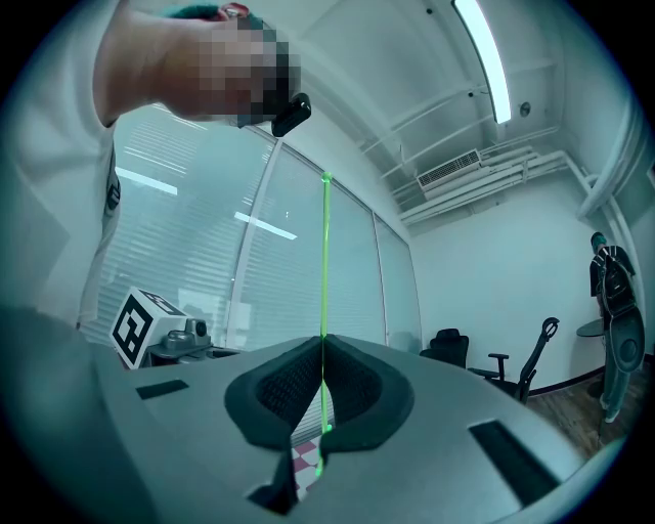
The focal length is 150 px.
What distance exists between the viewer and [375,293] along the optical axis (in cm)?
114.8

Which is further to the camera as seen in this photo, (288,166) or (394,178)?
(394,178)

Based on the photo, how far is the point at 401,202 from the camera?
95.63 inches

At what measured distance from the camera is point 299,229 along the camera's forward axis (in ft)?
2.657

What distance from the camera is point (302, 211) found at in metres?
0.863

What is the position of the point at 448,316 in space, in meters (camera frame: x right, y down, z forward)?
(1.667, 0.824, 1.710)

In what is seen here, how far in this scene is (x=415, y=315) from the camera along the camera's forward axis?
1678mm

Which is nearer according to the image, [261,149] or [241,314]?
[241,314]

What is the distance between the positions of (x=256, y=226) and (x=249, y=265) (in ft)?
0.584

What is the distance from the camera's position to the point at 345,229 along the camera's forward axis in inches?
43.95

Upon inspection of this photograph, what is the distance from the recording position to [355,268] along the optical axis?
106.2cm

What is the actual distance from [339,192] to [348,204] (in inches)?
4.83

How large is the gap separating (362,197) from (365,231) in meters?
0.426

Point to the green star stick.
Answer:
(324,246)

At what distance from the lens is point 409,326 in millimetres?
1485

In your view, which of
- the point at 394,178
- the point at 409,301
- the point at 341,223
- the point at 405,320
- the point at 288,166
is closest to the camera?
the point at 288,166

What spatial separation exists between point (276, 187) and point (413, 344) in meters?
1.987

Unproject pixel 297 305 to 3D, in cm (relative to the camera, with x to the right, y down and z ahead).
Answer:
(-13.1, 22.2, 67.4)
